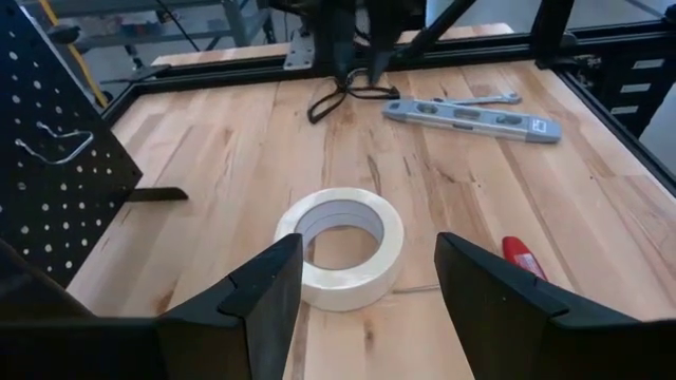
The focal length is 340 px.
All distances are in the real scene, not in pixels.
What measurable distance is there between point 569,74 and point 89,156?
665 millimetres

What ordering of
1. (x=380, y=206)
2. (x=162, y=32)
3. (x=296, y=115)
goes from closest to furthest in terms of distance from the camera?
(x=380, y=206) → (x=296, y=115) → (x=162, y=32)

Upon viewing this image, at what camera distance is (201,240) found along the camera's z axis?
1.188 feet

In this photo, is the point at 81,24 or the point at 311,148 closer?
the point at 311,148

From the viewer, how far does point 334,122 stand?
19.69 inches

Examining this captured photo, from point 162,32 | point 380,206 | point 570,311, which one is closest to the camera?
point 570,311

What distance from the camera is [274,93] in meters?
0.58

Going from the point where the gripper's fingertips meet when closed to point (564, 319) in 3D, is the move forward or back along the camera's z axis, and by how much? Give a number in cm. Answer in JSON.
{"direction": "back", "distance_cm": 5.1}

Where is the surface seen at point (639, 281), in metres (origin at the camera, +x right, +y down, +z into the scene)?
(0.248, 0.073, 0.281)

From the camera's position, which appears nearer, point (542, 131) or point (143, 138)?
point (542, 131)

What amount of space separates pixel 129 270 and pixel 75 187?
95 millimetres

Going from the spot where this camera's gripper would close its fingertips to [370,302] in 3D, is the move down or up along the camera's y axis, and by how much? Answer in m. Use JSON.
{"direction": "down", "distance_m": 0.073}

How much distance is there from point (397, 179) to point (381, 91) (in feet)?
0.69

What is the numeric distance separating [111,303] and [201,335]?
34.5 centimetres

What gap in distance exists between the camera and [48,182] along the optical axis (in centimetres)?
29.8

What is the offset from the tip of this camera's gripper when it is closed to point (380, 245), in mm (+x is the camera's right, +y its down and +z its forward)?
(24, 25, 180)

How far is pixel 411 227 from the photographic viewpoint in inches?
13.67

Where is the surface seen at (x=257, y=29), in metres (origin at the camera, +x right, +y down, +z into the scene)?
(-0.551, -1.085, 2.244)

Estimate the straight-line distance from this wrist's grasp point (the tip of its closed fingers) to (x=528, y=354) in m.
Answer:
0.05

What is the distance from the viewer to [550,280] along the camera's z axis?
0.951 ft

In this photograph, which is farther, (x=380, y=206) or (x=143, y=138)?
(x=143, y=138)

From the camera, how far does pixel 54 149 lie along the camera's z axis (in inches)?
12.08

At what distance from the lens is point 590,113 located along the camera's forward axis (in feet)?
1.49

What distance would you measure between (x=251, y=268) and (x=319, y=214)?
10.17 inches

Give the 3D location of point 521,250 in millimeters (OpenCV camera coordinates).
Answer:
(158, 50, 298)

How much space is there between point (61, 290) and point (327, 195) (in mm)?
214

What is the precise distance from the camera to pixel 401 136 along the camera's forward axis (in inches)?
18.11
